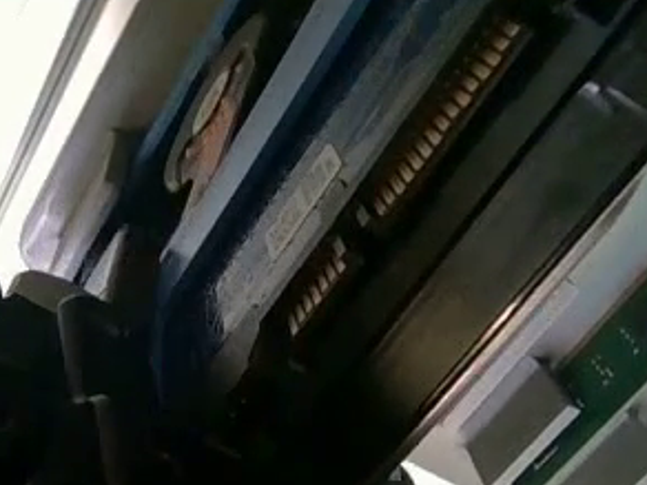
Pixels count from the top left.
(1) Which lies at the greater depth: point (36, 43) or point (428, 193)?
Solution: point (36, 43)
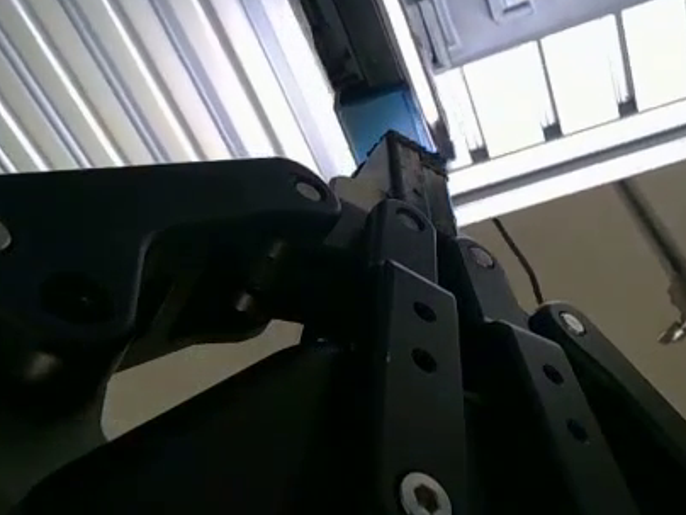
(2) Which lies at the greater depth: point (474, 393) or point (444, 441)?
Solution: point (474, 393)
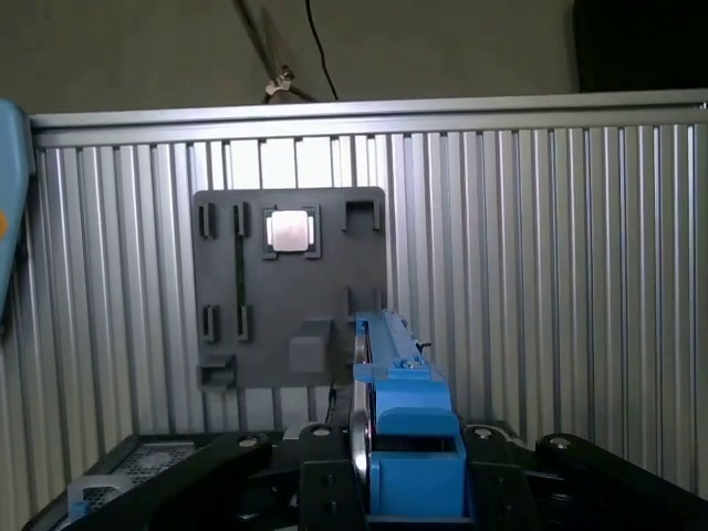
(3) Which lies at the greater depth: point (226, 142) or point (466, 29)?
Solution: point (466, 29)
